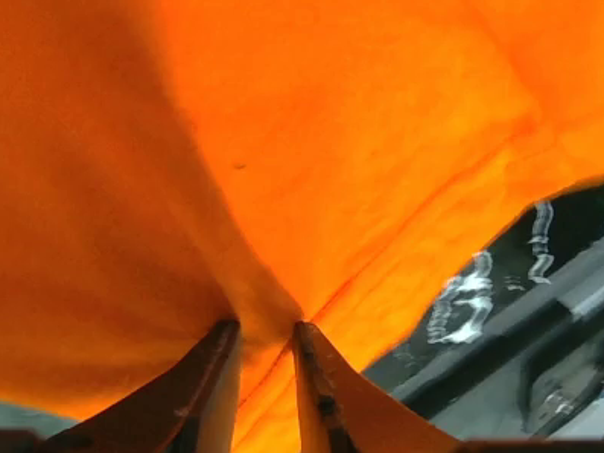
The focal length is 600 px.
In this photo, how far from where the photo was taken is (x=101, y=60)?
10.0cm

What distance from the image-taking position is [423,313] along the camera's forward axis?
0.20 m

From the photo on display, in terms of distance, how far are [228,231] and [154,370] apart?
0.132 ft

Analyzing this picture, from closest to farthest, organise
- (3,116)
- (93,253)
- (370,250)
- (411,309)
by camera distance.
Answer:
(3,116) → (93,253) → (370,250) → (411,309)

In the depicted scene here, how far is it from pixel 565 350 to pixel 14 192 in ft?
0.82

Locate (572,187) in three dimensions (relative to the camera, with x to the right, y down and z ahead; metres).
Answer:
(0.092, -0.013, 0.208)

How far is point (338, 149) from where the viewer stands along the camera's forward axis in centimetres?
13.3

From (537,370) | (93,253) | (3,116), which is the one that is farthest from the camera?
(537,370)

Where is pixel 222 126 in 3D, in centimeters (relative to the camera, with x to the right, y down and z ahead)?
(-1.6, -1.9, 11.7)

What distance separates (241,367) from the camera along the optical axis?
0.15 m

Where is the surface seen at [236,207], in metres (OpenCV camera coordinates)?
(-0.014, -0.004, 0.128)

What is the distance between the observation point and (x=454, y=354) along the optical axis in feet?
0.79

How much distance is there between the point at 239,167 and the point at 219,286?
0.03 metres

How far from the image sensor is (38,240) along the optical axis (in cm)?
11.1

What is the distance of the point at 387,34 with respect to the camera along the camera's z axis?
12.4 cm

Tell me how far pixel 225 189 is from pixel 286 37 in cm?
3.3

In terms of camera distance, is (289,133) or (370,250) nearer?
(289,133)

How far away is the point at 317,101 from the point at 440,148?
0.134 ft

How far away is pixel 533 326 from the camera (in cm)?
26.2

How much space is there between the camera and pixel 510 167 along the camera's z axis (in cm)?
17.0

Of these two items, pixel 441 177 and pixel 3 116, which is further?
pixel 441 177

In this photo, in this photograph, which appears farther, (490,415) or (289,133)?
(490,415)

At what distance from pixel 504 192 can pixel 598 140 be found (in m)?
0.04
